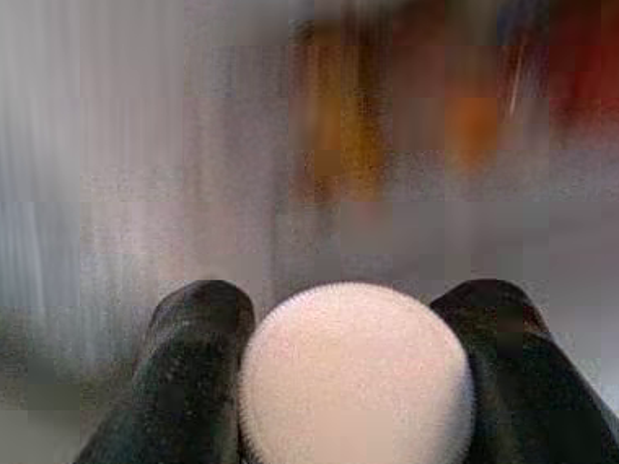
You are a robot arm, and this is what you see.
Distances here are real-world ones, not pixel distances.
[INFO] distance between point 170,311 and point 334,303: 2.3 centimeters
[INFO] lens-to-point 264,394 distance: 7.6 centimeters
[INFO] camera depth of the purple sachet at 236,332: Not in the image
